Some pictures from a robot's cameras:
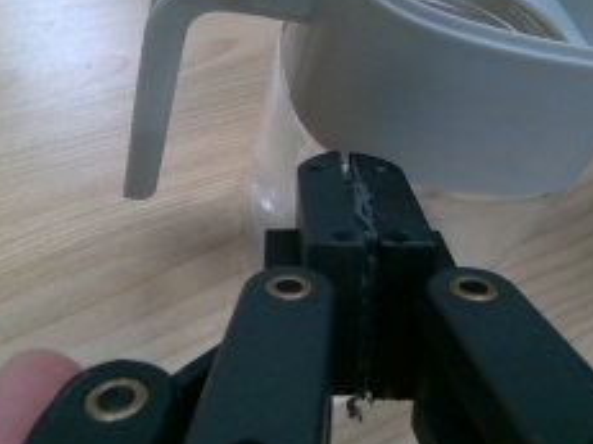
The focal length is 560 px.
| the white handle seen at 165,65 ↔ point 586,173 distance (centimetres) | 20.7 |
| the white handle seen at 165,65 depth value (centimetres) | 11.2 |
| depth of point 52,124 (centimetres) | 19.4 |
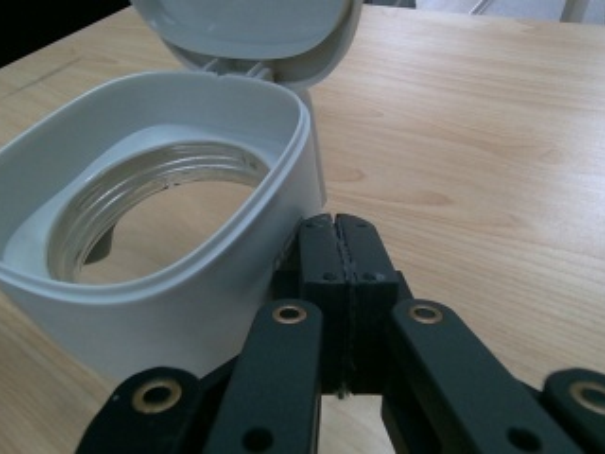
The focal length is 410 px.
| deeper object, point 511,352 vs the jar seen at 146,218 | jar seen at 146,218 |
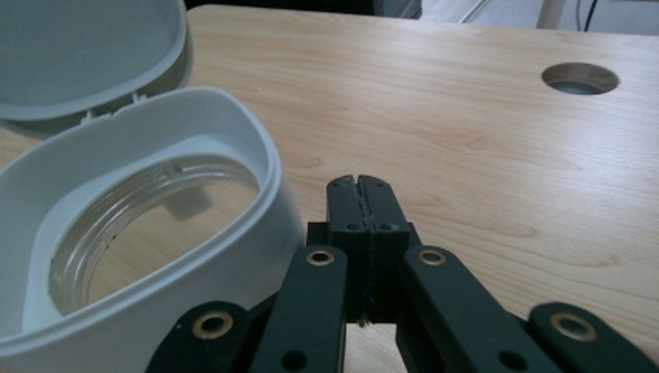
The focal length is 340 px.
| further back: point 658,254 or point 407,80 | point 407,80 |
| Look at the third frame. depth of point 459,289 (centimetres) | 6.2 |
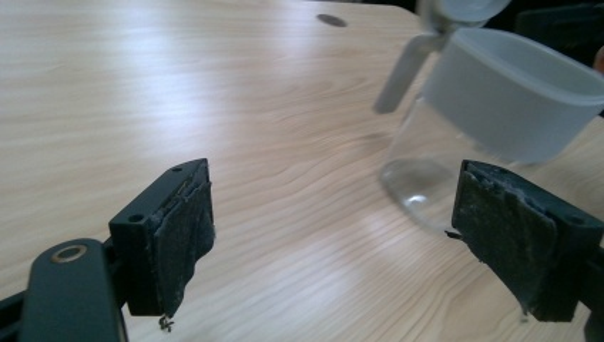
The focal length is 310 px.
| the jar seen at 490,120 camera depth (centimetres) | 14.6 |
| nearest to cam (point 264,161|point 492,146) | point 492,146 |
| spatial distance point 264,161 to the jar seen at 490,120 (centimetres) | 13.2 |
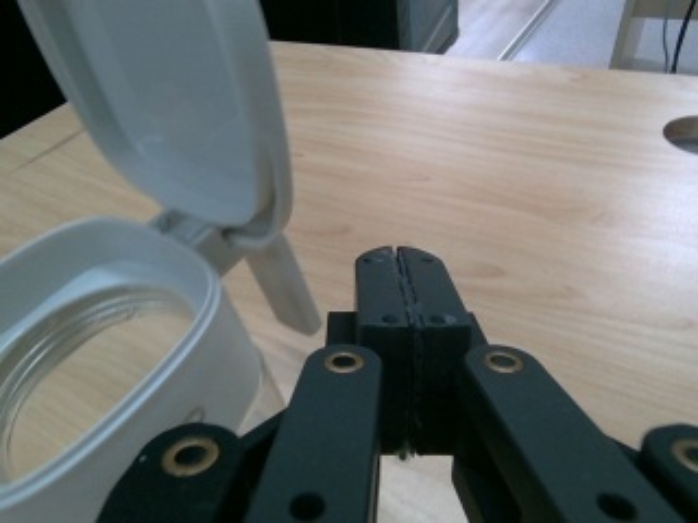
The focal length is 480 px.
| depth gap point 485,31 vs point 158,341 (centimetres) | 178.7 |
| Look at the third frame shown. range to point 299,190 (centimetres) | 21.8 |
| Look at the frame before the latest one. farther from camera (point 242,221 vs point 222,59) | point 222,59 |
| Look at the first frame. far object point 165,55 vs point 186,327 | point 186,327 |
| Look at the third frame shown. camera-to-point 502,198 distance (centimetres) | 18.9 |
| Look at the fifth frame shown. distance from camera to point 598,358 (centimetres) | 19.8 |
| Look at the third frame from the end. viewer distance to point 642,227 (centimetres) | 16.3 |
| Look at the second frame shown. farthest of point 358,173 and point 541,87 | point 541,87 |
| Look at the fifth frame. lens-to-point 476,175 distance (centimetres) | 29.9 |
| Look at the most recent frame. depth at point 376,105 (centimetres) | 38.3 |
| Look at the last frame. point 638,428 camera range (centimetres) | 17.6 |
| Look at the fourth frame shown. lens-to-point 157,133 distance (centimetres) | 20.4 |
